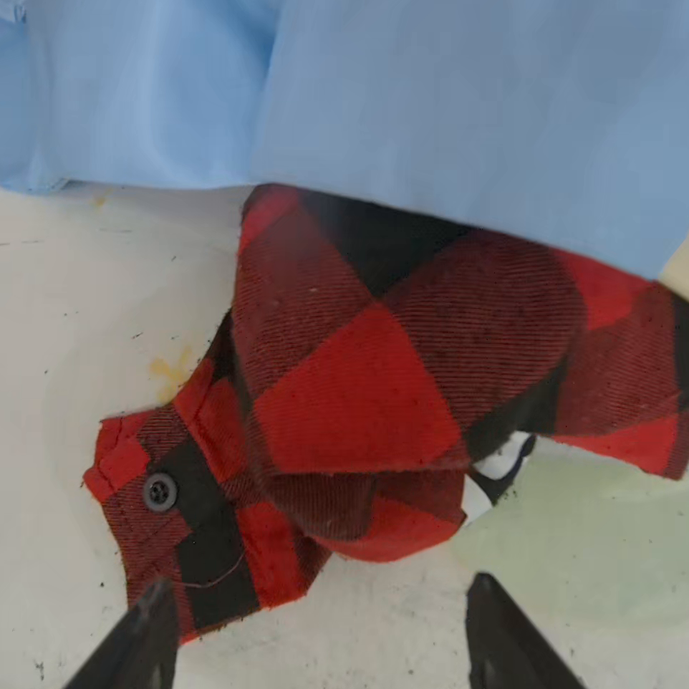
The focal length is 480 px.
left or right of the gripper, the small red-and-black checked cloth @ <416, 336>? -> Right for the small red-and-black checked cloth @ <416, 336>.
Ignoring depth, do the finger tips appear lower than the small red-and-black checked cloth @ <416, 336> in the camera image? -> Yes.
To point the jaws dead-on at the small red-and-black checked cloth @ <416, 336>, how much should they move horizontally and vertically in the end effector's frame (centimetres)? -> In the gripper's own frame, pointing the fingers straight at the small red-and-black checked cloth @ <416, 336> calls for a shift of 2.2 cm right and 3.6 cm up.
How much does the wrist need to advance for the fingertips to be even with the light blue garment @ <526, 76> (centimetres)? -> The light blue garment @ <526, 76> is 3.5 cm ahead.
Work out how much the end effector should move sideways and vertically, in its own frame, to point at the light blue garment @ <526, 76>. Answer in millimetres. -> To center the light blue garment @ <526, 76> on the tool axis, the gripper moves 37 mm right and 87 mm up.
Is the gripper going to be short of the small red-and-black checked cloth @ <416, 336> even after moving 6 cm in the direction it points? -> No.
